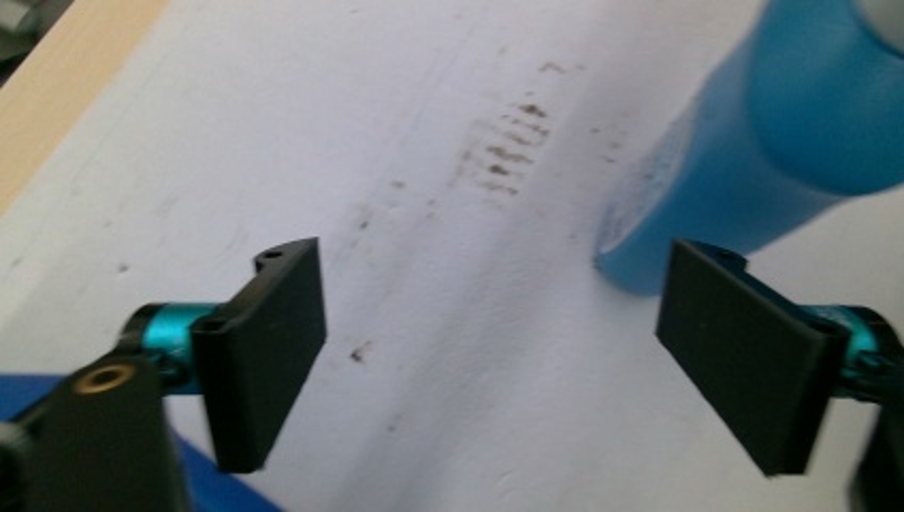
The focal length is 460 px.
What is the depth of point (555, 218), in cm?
27.2
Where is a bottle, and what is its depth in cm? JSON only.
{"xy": [783, 144], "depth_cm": 11.9}
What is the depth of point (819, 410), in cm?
6.9
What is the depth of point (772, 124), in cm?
11.9
